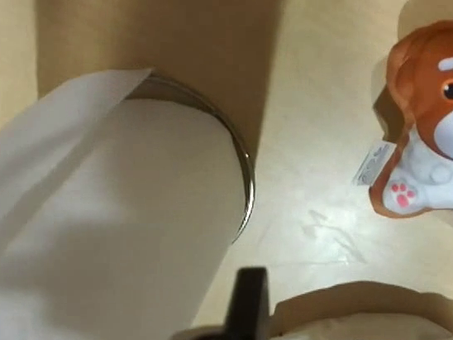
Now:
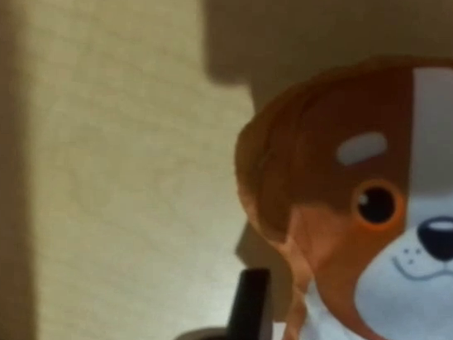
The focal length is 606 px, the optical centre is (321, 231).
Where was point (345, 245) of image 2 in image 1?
[433, 108]
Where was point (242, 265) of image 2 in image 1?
[375, 115]
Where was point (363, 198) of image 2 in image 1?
[446, 87]
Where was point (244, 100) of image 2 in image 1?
[394, 29]
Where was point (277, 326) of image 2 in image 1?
[390, 146]
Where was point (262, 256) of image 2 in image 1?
[388, 110]
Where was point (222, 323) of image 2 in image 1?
[358, 145]
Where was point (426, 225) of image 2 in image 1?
out of view
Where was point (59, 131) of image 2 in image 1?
[295, 29]
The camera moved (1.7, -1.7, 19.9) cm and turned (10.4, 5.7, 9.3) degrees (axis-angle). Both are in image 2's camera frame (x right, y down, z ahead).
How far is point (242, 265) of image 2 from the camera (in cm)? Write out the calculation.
In image 1: (375, 115)
Lens distortion: small
Without the rotation = (375, 115) rotated by (-10.4, -5.7, -9.3) degrees = (304, 224)
Shift in x = 304 − 242 = 62 px
Pixels from centre = 304 − 321 = -17 px
Depth = (focal length × move right − pixels from centre × move ahead) ÷ shift = (606 × 1.7 − (-17) × 19.9) ÷ 62 = (1030.2 − (-338.3)) ÷ 62 = 1368.5 ÷ 62 = 22.1 cm
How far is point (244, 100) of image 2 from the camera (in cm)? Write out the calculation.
In image 1: (394, 29)
Lens distortion: small
Without the rotation = (394, 29) rotated by (-10.4, -5.7, -9.3) degrees = (308, 142)
Shift in x = 308 − 244 = 64 px
Pixels from centre = 308 − 321 = -13 px
Depth = (focal length × move right − pixels from centre × move ahead) ÷ shift = (606 × 1.7 − (-13) × 19.9) ÷ 64 = (1030.2 − (-258.7)) ÷ 64 = 1288.9 ÷ 64 = 20.1 cm
